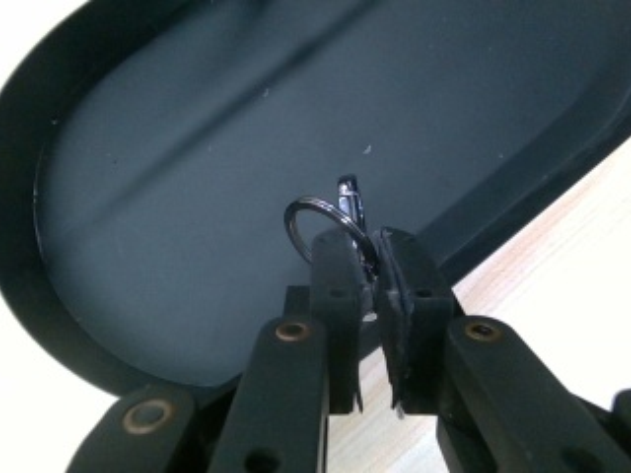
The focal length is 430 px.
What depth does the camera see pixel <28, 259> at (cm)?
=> ~16.0 centimeters
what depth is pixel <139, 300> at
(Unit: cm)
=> ~16.9 centimeters
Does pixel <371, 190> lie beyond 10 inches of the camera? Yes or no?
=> no
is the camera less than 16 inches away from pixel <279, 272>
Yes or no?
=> yes
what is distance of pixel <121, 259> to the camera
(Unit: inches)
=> ~6.7 inches
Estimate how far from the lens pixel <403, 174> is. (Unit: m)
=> ~0.180 meters
